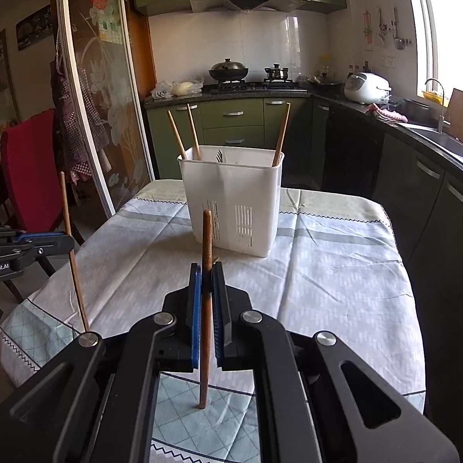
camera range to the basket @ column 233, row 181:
0.311 metres
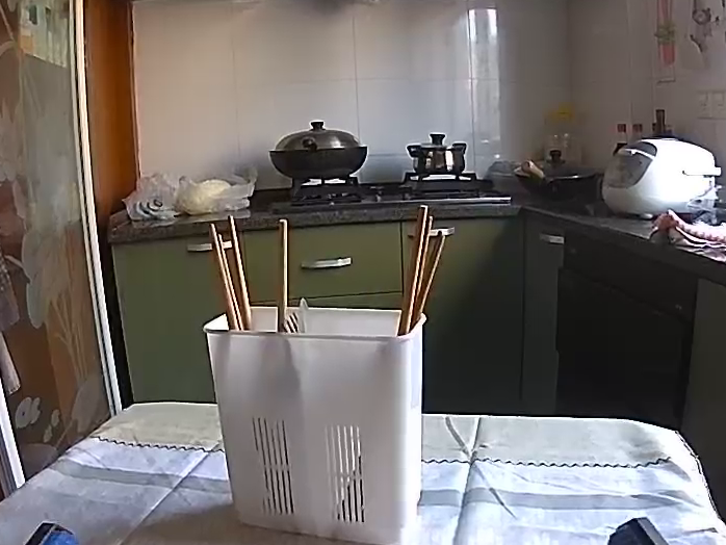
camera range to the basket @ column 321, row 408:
0.420 metres
